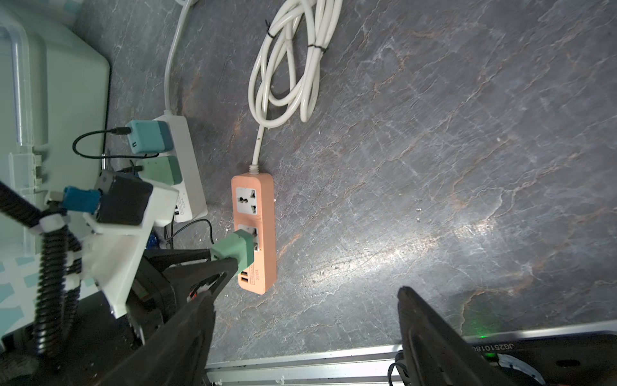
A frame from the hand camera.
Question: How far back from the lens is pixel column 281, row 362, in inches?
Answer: 14.1 in

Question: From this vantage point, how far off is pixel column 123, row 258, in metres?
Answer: 0.169 m

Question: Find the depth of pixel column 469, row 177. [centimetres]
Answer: 21.0 cm

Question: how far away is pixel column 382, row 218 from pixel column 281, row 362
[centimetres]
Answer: 29.2 cm

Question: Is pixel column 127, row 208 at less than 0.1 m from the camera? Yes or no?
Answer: no

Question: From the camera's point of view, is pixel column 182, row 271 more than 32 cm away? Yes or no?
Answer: no

